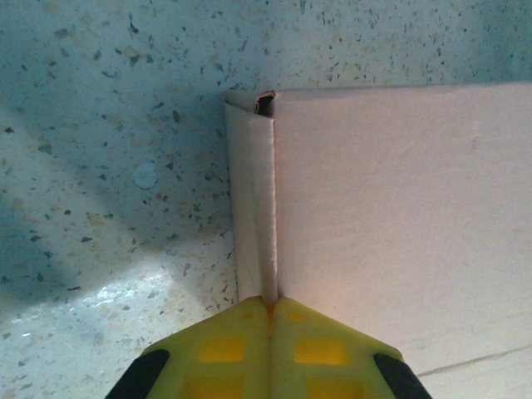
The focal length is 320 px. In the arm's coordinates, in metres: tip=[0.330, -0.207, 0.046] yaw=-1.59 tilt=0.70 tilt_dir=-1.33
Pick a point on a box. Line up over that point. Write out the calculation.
Box: at (383, 199)
Spot straight below the gripper: (210, 268)
Gap right in the picture ≈ 0.035 m
Gap up in the picture ≈ 0.032 m
Picture right, in the arm's axes = (cos(yaw), sin(yaw)) = (cos(-1.59), sin(-1.59)) = (-0.019, -1.000)
Picture up, in the arm's axes = (-sin(yaw), cos(yaw)) = (1.000, -0.019)
Move = gap right × picture right + gap up × picture up = 0.035 × (-0.019, -1.000) + 0.032 × (1.000, -0.019) = (0.031, -0.036) m
Goal = tip + move = (0.330, -0.207) + (0.031, -0.036) = (0.361, -0.243) m
Length of the move = √(0.031² + (-0.036)²) = 0.048 m
Already lined up (within 0.02 m)? 0.048 ≥ 0.02, so no
